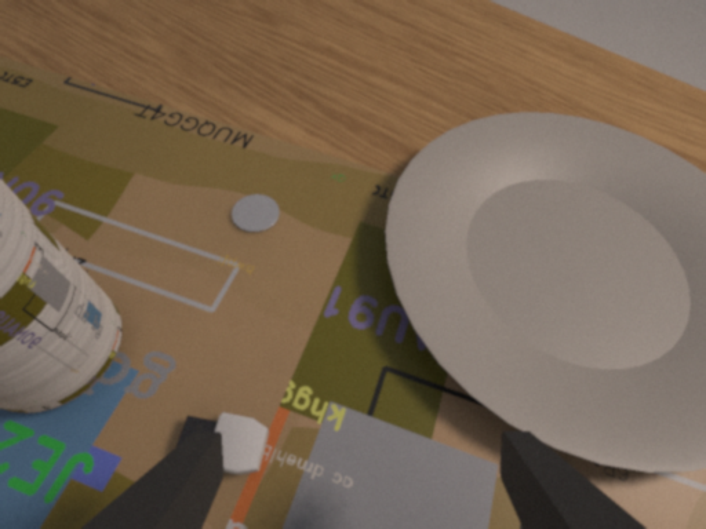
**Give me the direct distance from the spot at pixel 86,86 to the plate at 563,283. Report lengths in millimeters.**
287 millimeters

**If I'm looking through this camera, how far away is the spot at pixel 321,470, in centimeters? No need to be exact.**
16 centimeters

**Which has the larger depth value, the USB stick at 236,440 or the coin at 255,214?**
the coin

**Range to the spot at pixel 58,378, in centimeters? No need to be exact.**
15 centimeters

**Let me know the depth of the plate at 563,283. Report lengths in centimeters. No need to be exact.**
20 centimeters

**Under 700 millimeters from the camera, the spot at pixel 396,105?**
yep

